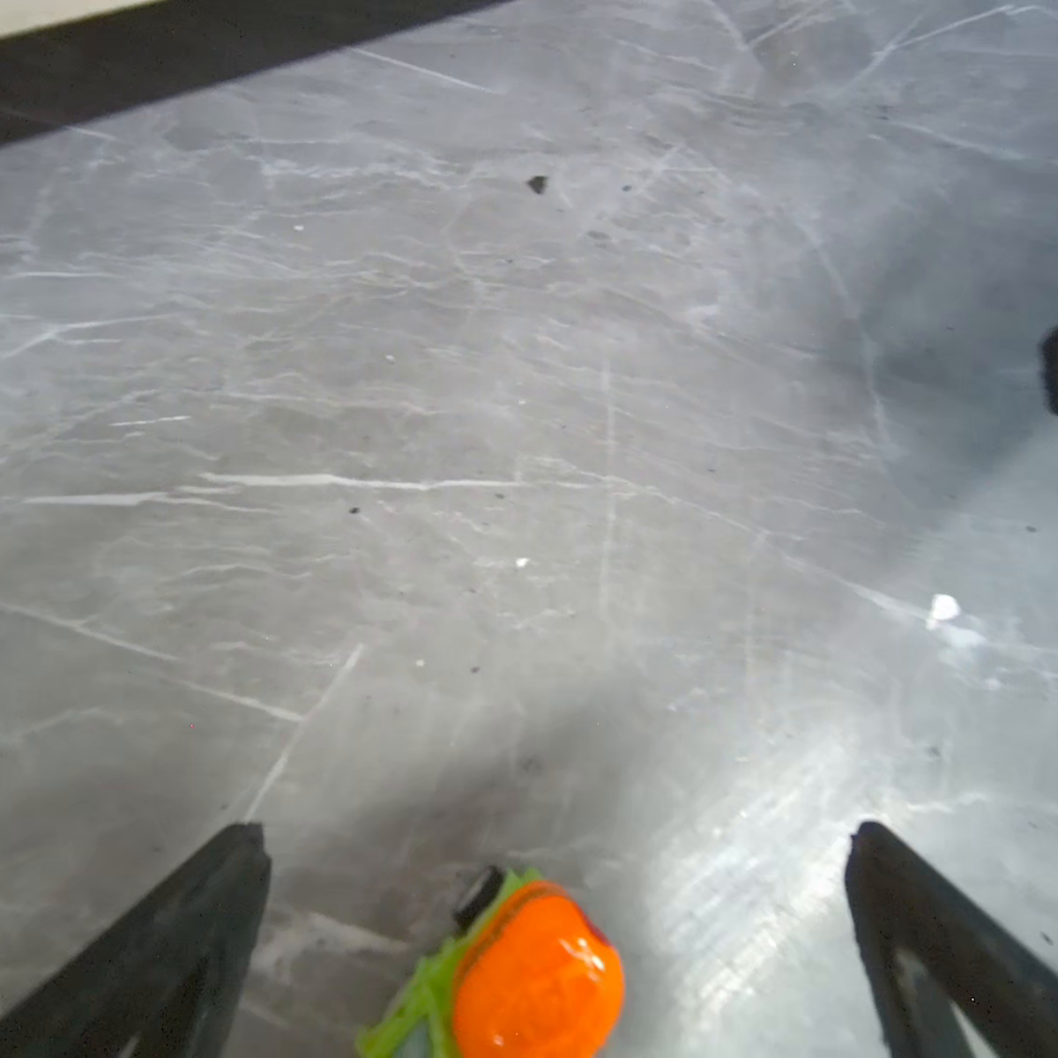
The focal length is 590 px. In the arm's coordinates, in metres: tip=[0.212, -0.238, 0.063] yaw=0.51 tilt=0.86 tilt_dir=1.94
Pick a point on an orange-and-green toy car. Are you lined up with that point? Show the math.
Orange-and-green toy car: at (534, 972)
Where the gripper would land, going straight down: (515, 830)
Offset right in the picture ~ 0.000 m
Offset up in the picture ~ -0.018 m
Picture right, in the arm's axes = (cos(yaw), sin(yaw)) = (cos(0.51), sin(0.51)) = (0.873, 0.488)
Picture up, in the arm's axes = (-sin(yaw), cos(yaw)) = (-0.488, 0.873)
Move = offset right * picture right + offset up * picture up = 0.000 * (0.873, 0.488) + (-0.018) * (-0.488, 0.873) = (0.009, -0.016) m
Target = tip + move = (0.212, -0.238) + (0.009, -0.016) = (0.221, -0.254) m
Length of the move = sqrt(0.009**2 + (-0.016)**2) = 0.018 m
Lined up (within 0.02 m)? 0.018 < 0.02, so yes
